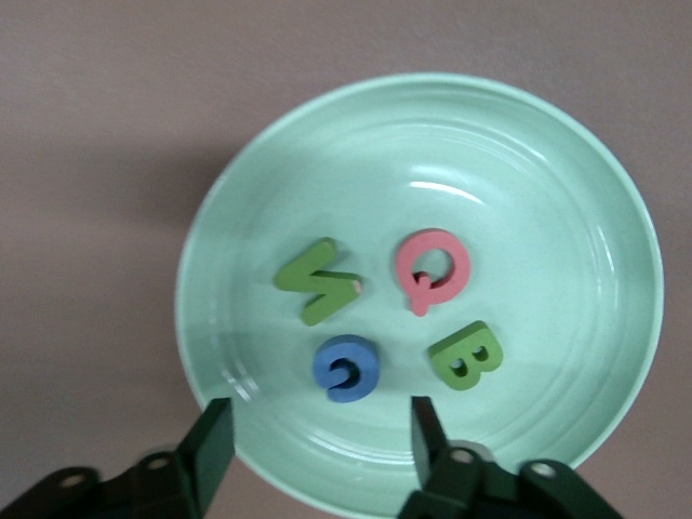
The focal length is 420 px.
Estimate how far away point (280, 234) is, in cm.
18.2
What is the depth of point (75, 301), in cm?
19.8
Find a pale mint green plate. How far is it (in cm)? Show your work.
Location: (562, 196)
Endpoints: (181, 354), (652, 224)
Span in the image = √((652 - 181)² + (354 - 224)²) = 489 px
True span ≈ 19.4 cm
Depth = focal length × true span / span in the image = 420 × 19.4 / 489 = 16.7 cm
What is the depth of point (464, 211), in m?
0.179
